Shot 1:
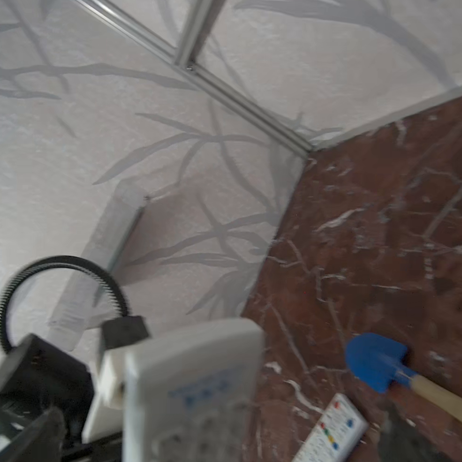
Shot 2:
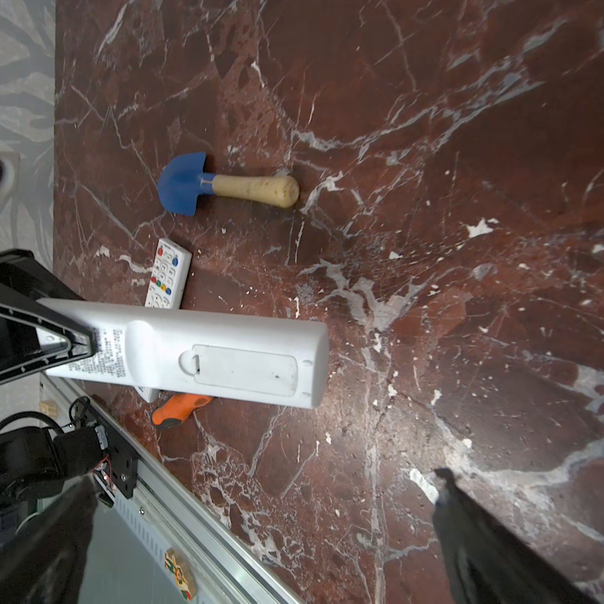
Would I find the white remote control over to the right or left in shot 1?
right

